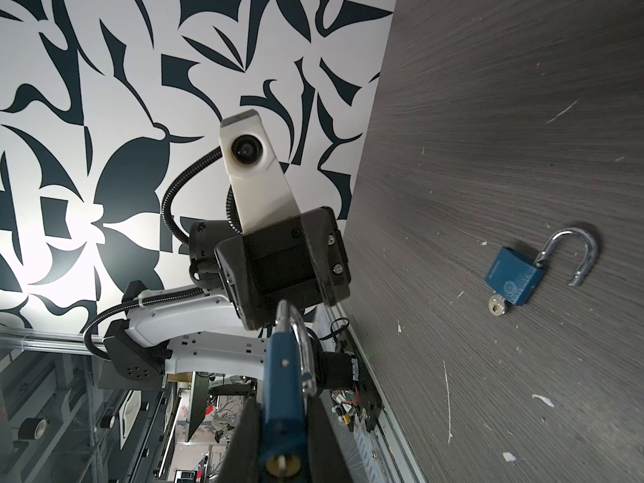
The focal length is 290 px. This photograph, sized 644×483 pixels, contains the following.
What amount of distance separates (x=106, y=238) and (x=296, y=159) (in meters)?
0.518

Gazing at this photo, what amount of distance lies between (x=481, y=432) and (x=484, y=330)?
0.292 ft

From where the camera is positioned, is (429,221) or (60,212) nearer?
(429,221)

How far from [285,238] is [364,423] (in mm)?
408

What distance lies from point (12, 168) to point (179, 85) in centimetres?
42.6

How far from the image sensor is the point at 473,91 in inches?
14.17

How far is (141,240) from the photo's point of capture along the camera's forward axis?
26.76 inches

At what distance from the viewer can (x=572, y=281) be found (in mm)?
233

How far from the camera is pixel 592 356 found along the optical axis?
0.219 m

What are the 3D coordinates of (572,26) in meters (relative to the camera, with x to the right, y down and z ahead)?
(0.198, -0.162, 0.266)

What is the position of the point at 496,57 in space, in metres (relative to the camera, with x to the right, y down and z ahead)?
(0.180, -0.181, 0.335)

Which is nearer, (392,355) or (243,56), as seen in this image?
(392,355)

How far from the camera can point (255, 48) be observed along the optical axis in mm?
618

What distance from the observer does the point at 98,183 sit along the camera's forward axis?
2.021 feet

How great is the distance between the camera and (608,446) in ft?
0.670

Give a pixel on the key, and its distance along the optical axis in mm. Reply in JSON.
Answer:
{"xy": [278, 474], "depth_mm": 66}

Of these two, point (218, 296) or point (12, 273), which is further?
point (12, 273)

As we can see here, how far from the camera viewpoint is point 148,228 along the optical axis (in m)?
0.675
